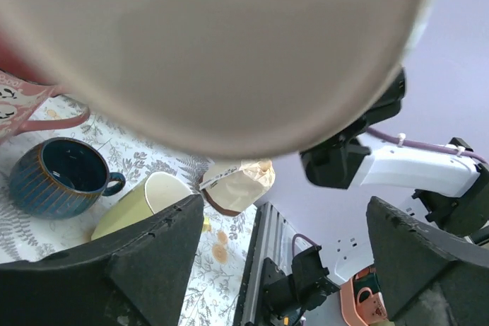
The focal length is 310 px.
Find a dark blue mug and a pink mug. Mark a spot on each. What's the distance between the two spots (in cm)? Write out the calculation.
Dark blue mug: pixel (51, 189), depth ≈ 30.2 cm
Pink mug: pixel (18, 88), depth ≈ 27.2 cm
Offset across the image ≈ 9.4 cm
Depth offset = 30.2 − 27.2 = 3.0 cm
Distance = √(offset across the image² + depth offset²) = √(9.4² + 3.0²) = 9.9 cm
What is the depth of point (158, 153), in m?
0.573
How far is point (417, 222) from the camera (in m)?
0.107
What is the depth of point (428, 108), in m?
0.742
